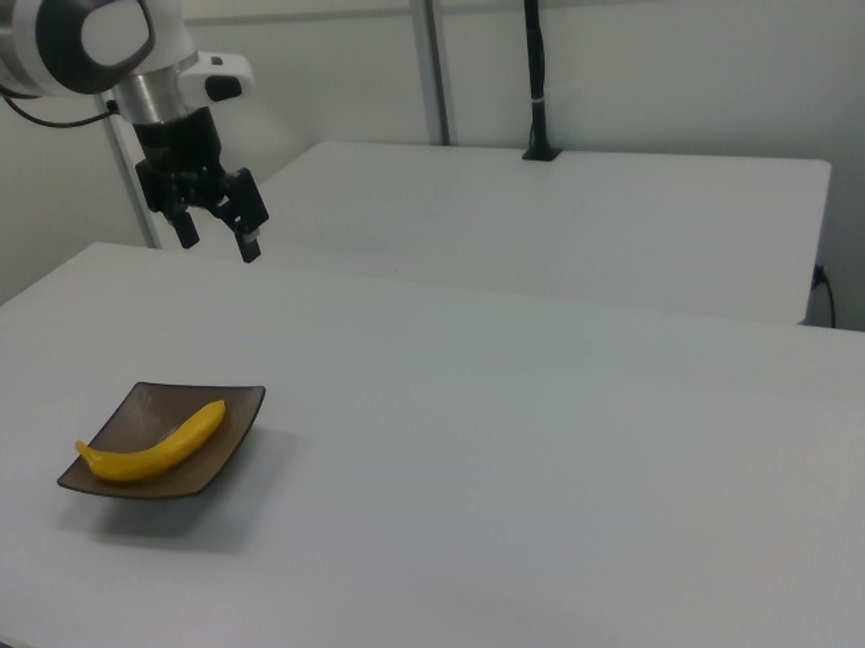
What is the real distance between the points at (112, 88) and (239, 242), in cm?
19.1
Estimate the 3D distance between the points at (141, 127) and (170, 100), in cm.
6.1
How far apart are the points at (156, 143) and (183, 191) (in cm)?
7.5
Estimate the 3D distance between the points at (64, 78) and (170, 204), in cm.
22.8
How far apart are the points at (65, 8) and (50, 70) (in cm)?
4.9
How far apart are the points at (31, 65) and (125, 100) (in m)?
0.117
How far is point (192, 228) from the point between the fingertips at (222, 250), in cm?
4.7
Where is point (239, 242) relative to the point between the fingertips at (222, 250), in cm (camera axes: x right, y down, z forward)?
3.0, -0.4, -4.6
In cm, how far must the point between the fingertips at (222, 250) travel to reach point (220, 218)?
7.0
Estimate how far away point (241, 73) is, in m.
0.773
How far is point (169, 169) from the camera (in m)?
0.803
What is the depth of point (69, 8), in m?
0.635
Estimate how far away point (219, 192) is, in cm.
84.4
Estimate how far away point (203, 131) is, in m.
0.801
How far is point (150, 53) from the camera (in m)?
0.730
